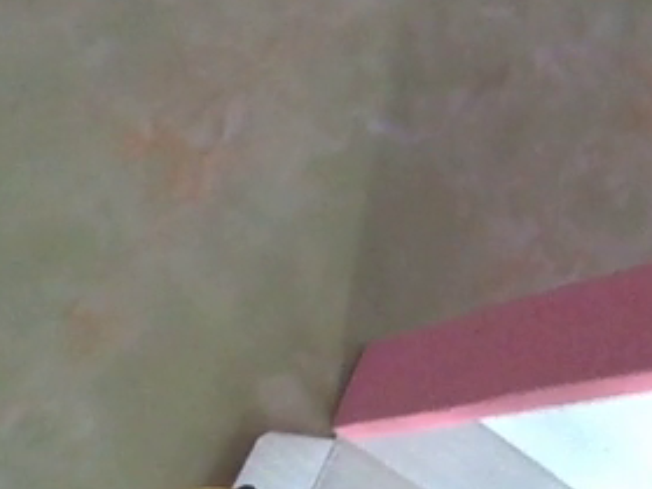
Euclidean distance the spot at 157,256 to the spot at 262,394 (millimetres) ... 46
the spot at 613,347 depth (millimetres) ... 180
Euclidean distance the spot at 279,354 to the spot at 559,263 (millimetres) ... 112
the spot at 206,483 ↔ the spot at 613,347 distance (millimetres) ... 114
the spot at 344,469 depth value (millimetres) ... 259
the spot at 262,394 depth from viewpoint (millimetres) ... 253
closer one (the spot at 559,263, the spot at 279,354) ... spot at 279,354
the spot at 157,256 z-depth (millimetres) ... 245
